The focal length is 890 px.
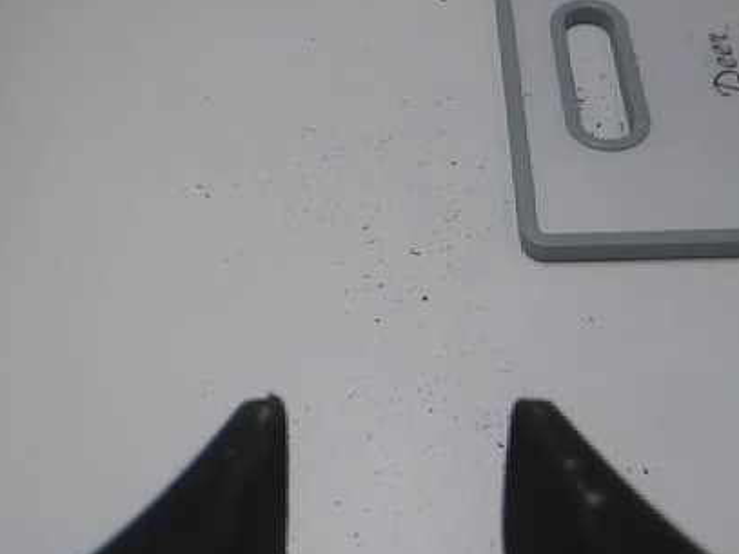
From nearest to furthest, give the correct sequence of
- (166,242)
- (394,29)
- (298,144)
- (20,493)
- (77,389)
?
(20,493) → (77,389) → (166,242) → (298,144) → (394,29)

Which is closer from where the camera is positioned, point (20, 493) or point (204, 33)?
point (20, 493)

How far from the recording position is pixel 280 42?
0.492 metres

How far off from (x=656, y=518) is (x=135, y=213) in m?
0.374

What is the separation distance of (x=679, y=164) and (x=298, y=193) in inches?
7.11

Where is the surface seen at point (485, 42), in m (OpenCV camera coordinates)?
(0.063, -0.128, 0.479)

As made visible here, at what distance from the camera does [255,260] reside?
0.409 m

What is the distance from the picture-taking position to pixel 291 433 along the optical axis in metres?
0.360

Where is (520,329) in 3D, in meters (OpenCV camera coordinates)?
(0.064, 0.022, 0.379)

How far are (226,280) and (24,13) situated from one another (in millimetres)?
240

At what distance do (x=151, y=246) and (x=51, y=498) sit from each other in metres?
0.121

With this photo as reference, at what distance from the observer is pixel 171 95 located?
1.557ft

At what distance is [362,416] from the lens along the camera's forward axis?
362mm

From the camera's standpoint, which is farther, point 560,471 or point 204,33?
point 204,33

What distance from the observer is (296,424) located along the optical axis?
362mm

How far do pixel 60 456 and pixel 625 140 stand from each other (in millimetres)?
287

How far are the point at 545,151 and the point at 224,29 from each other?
200mm

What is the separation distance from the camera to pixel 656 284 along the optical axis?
386 millimetres

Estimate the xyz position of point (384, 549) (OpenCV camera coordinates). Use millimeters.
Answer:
(5, 99, 332)

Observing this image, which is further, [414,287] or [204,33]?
[204,33]

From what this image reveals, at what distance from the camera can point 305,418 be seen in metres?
0.363

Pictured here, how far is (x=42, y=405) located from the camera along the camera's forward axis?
14.80 inches

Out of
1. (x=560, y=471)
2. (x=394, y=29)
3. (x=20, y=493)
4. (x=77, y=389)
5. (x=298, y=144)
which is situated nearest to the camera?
(x=560, y=471)
